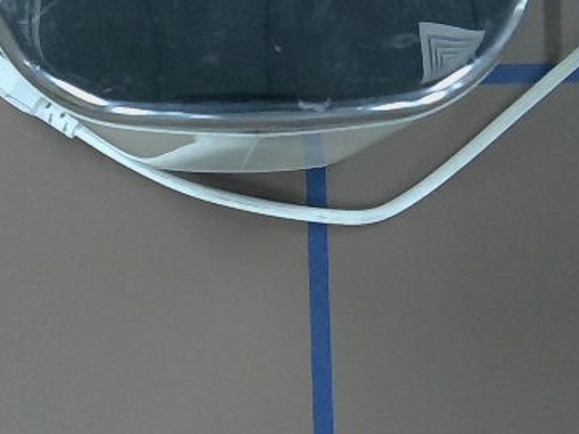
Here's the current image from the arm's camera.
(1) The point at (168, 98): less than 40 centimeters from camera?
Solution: Yes.
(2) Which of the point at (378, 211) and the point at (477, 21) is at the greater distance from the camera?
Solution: point at (378, 211)
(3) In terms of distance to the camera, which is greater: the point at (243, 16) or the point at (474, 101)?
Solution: point at (474, 101)
